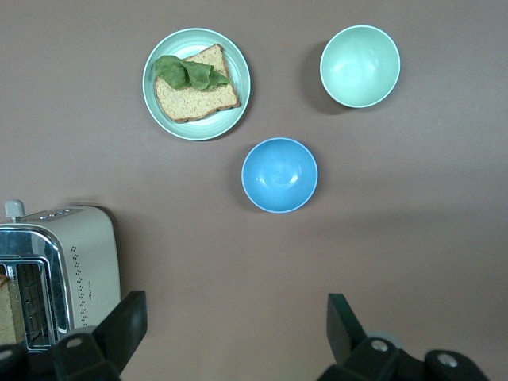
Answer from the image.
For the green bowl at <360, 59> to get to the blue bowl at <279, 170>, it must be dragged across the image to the left.
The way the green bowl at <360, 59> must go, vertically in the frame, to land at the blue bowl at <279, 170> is down.
